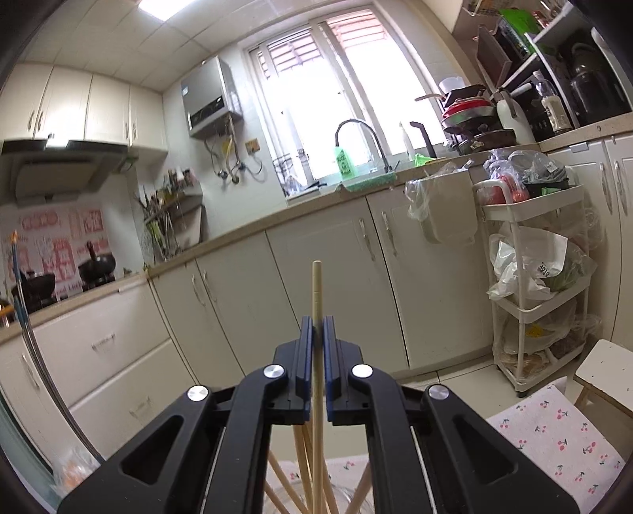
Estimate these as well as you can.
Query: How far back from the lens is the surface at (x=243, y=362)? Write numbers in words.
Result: forty-one inches
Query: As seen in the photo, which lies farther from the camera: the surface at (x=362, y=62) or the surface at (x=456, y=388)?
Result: the surface at (x=362, y=62)
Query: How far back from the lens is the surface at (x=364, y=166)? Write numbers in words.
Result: fifty-two inches
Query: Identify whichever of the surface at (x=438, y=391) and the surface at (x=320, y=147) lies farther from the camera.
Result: the surface at (x=320, y=147)
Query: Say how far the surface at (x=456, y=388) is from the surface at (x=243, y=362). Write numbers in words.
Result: thirty-six inches
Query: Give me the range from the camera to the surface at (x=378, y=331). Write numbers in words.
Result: thirty-four inches
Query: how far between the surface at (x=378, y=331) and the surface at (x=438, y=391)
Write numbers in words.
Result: thirty-three inches
